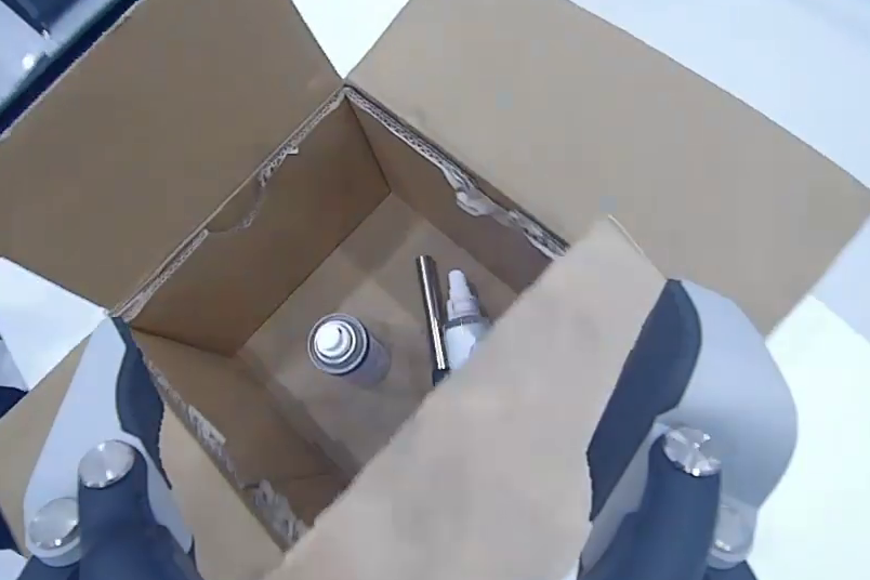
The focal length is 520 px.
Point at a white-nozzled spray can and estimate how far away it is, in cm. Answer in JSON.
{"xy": [342, 346], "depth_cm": 41.8}
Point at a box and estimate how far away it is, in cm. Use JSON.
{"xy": [202, 180], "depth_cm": 34.0}
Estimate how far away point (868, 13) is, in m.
1.129
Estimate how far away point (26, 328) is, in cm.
54.3
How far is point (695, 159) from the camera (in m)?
0.298
